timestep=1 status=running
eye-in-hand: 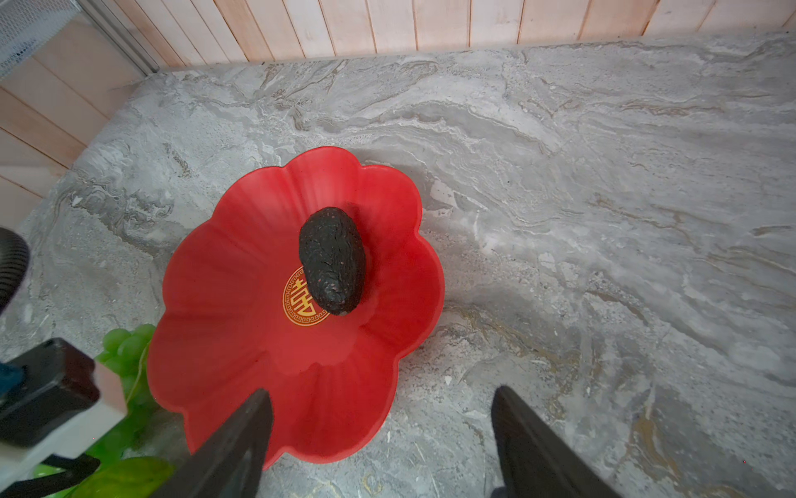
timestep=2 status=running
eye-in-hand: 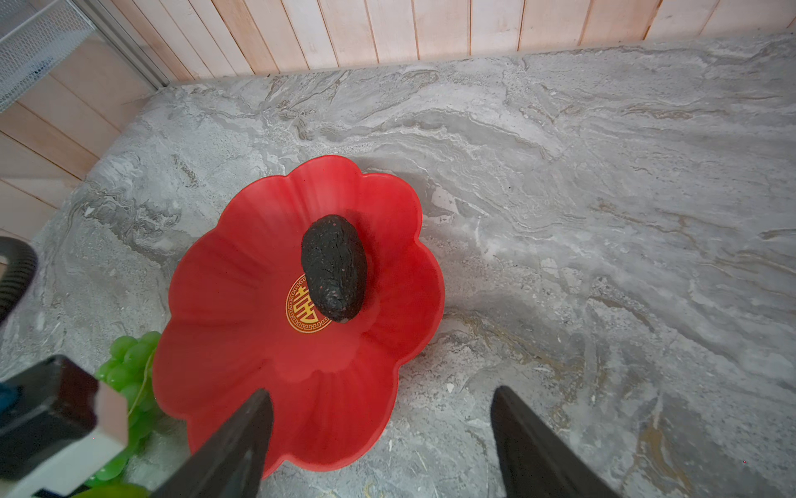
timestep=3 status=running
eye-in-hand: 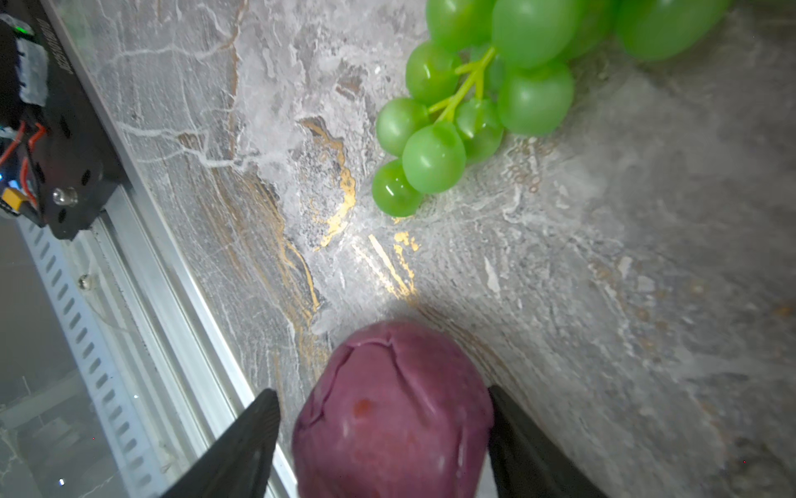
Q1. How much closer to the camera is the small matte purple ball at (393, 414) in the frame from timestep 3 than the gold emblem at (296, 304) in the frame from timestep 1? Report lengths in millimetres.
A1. 203 mm

